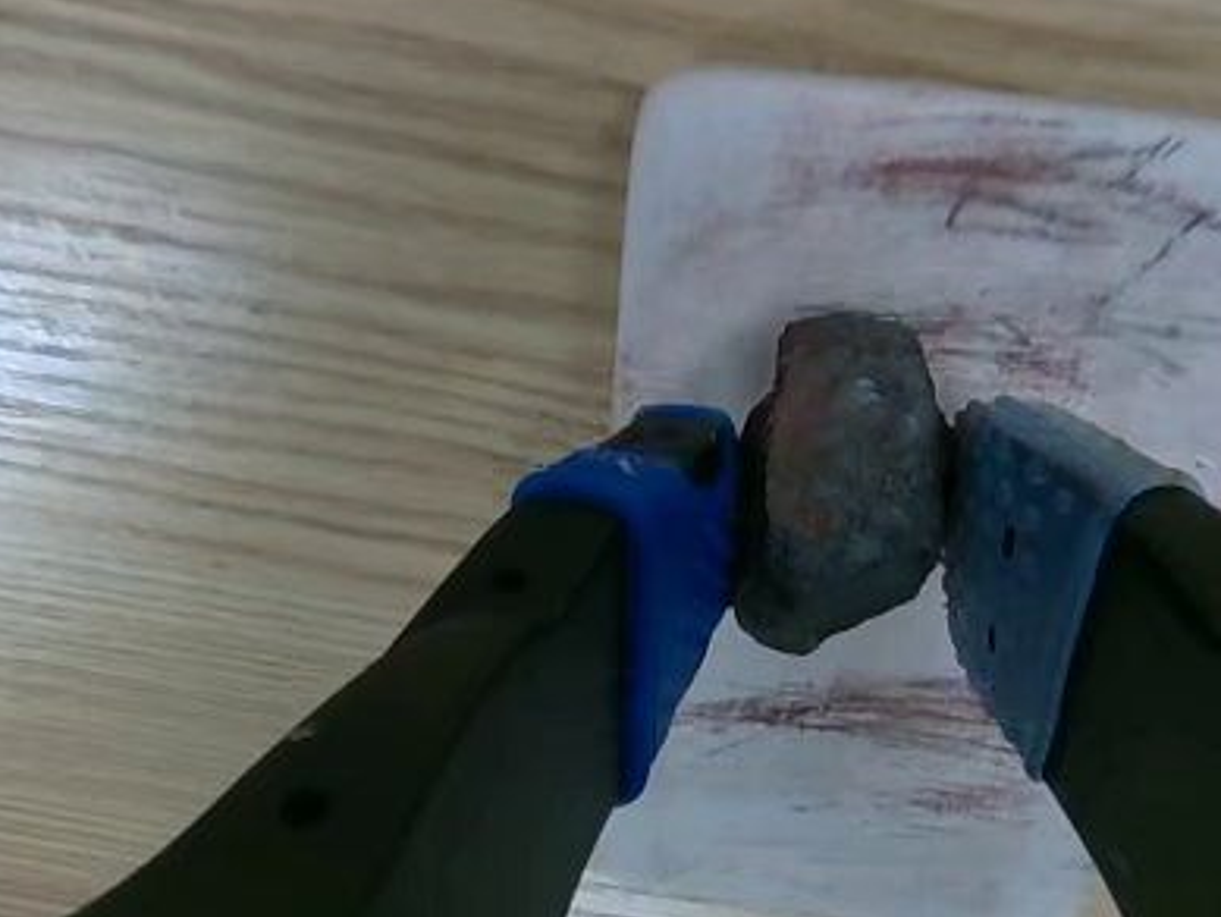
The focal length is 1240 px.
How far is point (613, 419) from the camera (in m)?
0.128
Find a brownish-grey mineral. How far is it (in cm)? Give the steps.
Location: (852, 441)
Endpoints: (742, 477), (946, 489)
Size in pixels = sqrt((946 - 742)**2 + (489 - 477)**2) = 204 px
Physical size ~ 2.1 cm
Distance = focal length * physical size / size in pixels = 1240 * 2.1 / 204 = 12.8 cm
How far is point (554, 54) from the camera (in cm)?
12.2
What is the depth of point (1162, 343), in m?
0.117
